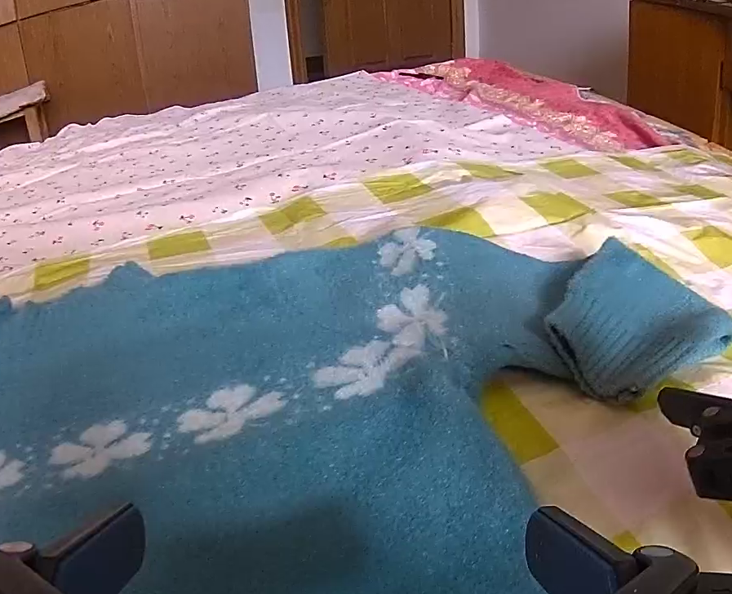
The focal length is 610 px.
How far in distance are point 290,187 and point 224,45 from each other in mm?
1699

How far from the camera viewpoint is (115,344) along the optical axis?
35.2 cm

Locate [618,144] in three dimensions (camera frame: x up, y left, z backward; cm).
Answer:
(22.0, -35.1, -78.0)

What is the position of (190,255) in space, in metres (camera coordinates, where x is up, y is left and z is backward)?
(0.036, 0.146, -0.496)

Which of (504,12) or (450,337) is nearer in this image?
(450,337)

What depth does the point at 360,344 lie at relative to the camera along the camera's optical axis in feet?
1.070

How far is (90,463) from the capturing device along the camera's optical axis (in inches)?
10.51

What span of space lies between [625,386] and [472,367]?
0.084 meters

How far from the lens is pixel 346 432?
276 millimetres

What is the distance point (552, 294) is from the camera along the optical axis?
36.3cm

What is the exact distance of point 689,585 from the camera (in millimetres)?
78

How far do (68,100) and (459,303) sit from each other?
2.029 metres

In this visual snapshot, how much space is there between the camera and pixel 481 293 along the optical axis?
13.64 inches

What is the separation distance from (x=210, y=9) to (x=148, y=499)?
210.6 centimetres

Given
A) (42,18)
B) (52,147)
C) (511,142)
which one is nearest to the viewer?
(511,142)

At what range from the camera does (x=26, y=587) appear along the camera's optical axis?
72 mm

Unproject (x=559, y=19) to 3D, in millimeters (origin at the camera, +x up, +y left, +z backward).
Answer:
(1181, -814, -2287)

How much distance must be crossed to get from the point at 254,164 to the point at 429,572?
58.6cm

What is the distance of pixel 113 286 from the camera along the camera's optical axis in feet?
1.345

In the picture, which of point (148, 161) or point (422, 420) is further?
point (148, 161)

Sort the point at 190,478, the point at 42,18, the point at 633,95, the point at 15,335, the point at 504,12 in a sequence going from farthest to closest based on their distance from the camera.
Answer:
the point at 504,12 > the point at 42,18 > the point at 633,95 > the point at 15,335 > the point at 190,478

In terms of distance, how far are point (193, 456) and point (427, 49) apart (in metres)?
2.858

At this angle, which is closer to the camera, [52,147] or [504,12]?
[52,147]
